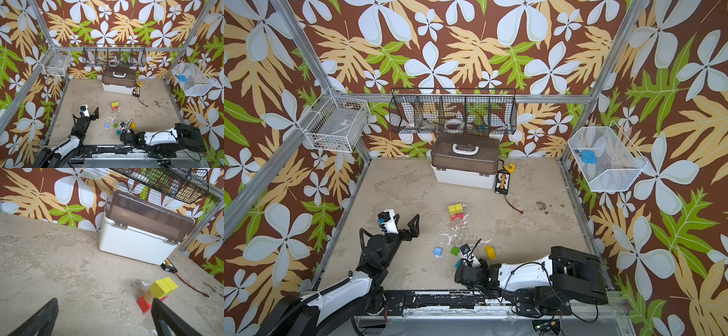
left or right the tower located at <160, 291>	right
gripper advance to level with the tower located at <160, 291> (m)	0.088
